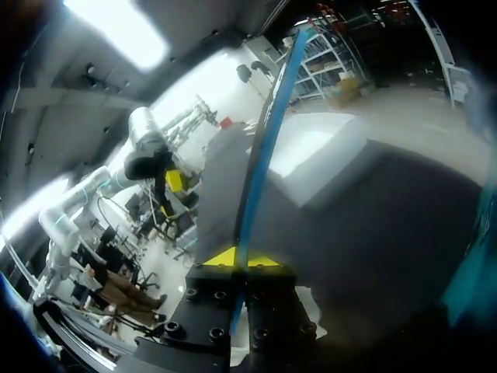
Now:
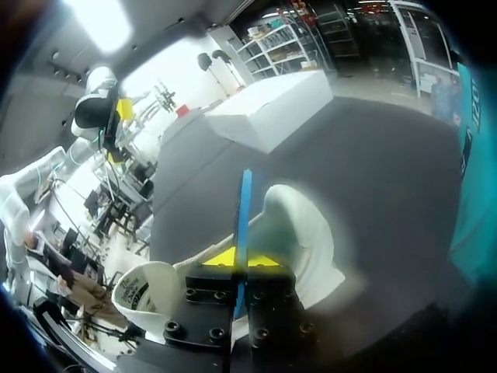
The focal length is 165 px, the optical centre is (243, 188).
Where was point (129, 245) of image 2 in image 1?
[167, 249]
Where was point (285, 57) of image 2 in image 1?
[322, 67]
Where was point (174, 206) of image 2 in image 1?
[217, 238]
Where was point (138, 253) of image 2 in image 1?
[176, 258]
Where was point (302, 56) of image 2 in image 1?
[339, 66]
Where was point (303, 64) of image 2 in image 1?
[341, 75]
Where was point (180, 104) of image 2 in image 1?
[223, 117]
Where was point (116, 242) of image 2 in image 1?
[154, 244]
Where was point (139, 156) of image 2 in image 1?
[183, 166]
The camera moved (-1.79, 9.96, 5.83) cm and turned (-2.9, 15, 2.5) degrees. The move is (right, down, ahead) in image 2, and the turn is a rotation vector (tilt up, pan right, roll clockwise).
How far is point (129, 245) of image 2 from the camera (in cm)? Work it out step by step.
Match in image 1: (167, 249)
Lens distortion: too large to triangulate
Depth ≈ 223.7 cm
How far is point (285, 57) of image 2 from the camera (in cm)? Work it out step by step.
Match in image 1: (322, 67)
Lens distortion: too large to triangulate
Depth ≈ 268.5 cm
